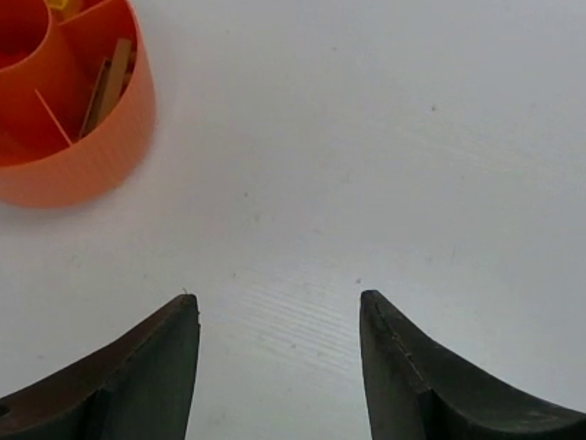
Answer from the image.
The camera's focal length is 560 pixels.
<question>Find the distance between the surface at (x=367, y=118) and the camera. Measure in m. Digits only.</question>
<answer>0.437</answer>
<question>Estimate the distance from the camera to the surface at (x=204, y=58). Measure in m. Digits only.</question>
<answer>0.441</answer>
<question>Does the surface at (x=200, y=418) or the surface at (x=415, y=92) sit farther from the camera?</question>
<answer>surface at (x=415, y=92)</answer>
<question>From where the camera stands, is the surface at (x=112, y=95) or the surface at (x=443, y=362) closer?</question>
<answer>surface at (x=443, y=362)</answer>
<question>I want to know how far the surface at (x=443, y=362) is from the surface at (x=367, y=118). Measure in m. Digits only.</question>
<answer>0.360</answer>
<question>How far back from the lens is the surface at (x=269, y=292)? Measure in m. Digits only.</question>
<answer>0.388</answer>
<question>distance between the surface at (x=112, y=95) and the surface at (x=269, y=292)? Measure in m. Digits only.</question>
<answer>0.163</answer>
